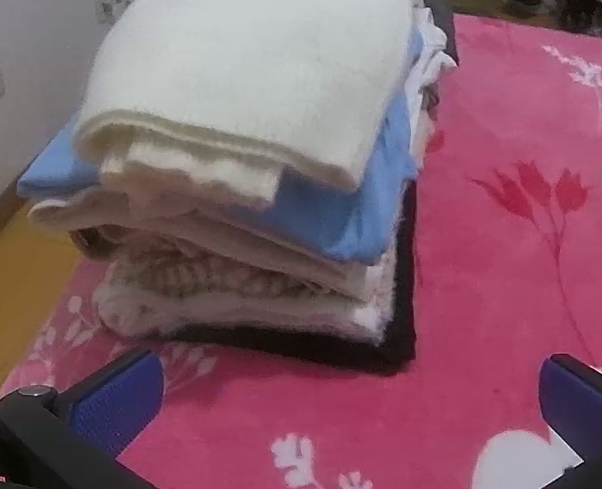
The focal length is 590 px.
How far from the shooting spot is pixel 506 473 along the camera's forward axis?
0.323 metres

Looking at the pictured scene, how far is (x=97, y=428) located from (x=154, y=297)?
29.0 centimetres

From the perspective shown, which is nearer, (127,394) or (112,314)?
(127,394)

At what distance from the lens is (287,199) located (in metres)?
0.309

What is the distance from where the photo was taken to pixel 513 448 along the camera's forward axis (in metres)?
0.336

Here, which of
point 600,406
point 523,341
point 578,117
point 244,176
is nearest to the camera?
point 600,406

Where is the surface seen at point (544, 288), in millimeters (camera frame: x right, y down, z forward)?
(193, 36, 443)

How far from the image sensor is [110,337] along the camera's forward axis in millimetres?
407

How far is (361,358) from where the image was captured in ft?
1.250

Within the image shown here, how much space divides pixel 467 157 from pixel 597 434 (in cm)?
51.8

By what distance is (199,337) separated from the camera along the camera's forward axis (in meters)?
0.399

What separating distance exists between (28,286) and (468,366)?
0.969m

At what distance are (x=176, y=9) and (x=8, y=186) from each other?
106.7 cm

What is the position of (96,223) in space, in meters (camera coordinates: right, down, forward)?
(-0.118, -0.011, 0.327)

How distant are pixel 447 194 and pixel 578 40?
1.720ft

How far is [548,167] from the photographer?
577 mm

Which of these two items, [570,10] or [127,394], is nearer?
[127,394]

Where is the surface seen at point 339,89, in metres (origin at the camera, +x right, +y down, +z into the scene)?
(0.019, -0.081, 0.302)

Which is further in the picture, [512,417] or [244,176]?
[512,417]

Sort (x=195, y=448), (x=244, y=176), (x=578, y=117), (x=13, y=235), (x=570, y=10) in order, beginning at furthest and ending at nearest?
(x=570, y=10)
(x=13, y=235)
(x=578, y=117)
(x=195, y=448)
(x=244, y=176)

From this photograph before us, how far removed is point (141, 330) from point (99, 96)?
17.6 cm

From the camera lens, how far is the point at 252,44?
30.2 centimetres

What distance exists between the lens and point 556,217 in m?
0.514
